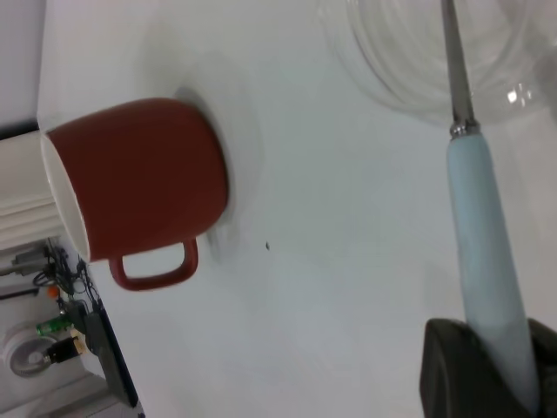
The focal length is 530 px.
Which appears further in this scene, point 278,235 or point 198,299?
point 198,299

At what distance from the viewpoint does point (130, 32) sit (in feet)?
1.280

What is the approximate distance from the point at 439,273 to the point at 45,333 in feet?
8.168

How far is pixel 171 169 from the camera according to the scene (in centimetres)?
29.6

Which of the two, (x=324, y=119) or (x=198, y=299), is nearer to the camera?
(x=324, y=119)

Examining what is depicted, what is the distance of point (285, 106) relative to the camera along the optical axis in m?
0.247

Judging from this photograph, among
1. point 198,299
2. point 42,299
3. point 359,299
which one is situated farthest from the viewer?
point 42,299

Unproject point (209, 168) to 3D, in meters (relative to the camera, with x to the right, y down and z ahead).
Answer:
(-0.038, -0.027, 0.309)

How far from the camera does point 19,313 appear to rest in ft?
8.737

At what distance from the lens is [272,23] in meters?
0.235

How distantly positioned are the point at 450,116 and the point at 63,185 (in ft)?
0.827

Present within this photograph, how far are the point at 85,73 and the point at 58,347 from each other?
6.906ft

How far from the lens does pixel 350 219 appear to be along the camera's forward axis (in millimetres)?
232

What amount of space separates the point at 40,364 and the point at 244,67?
2.887 m

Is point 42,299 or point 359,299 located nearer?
point 359,299

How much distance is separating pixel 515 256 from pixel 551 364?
2.58 inches

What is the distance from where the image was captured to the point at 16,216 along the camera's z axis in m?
0.894

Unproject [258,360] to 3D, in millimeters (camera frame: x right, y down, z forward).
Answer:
(-11, 105, 379)

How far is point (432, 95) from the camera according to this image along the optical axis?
17.3 centimetres

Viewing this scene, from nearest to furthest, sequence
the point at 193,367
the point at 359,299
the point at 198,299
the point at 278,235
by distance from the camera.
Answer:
the point at 359,299
the point at 278,235
the point at 198,299
the point at 193,367

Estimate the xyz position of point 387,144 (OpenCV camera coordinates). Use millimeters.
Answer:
(42, -26, 198)

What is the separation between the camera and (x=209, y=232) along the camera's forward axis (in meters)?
0.382

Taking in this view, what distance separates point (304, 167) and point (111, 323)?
28.88 inches
